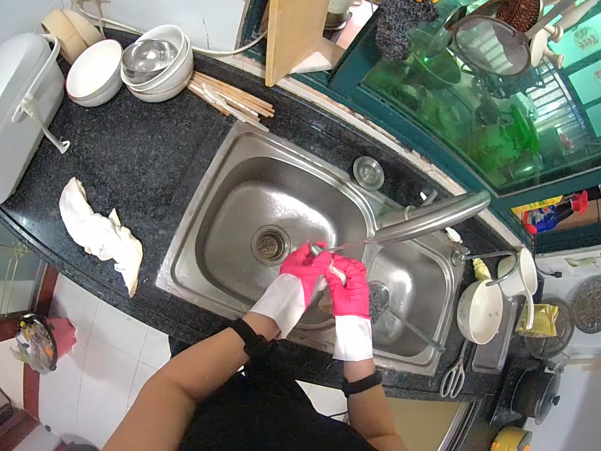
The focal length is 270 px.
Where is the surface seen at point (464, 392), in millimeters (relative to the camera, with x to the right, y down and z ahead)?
(533, 543, 635)

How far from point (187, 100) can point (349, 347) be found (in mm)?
593

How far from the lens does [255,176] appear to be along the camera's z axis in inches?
26.81

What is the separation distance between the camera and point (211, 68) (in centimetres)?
51.0

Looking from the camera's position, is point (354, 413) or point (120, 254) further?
point (120, 254)

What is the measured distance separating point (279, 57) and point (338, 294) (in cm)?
42.5

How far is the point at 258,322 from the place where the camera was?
0.36 metres

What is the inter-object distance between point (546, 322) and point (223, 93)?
1.23m

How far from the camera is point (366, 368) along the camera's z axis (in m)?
0.39

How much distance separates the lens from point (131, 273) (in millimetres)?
419

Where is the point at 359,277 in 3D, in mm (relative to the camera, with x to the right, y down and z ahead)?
(102, 89, 451)

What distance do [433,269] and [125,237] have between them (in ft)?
3.10

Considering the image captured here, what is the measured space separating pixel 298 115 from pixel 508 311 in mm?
977

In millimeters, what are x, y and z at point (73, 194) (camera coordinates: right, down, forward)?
(-458, -68, 398)

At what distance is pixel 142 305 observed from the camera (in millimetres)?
425

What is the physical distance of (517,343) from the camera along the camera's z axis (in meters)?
0.73

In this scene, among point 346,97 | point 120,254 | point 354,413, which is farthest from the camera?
point 346,97

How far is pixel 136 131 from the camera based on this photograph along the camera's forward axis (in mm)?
474

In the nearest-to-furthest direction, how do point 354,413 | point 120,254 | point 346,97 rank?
point 354,413
point 120,254
point 346,97

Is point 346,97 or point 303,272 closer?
point 303,272

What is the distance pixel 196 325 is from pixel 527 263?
37.92 inches

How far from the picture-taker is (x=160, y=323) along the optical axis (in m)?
0.43
